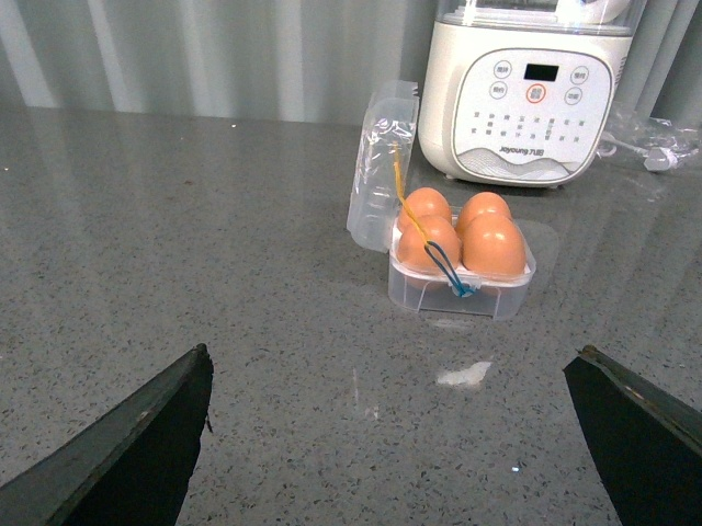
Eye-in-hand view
Prompt: In this image, how far are the gripper's fingertips from the smooth orange-brown egg at pixel (494, 241) (mm)? Leave out the unit.
Response: 205

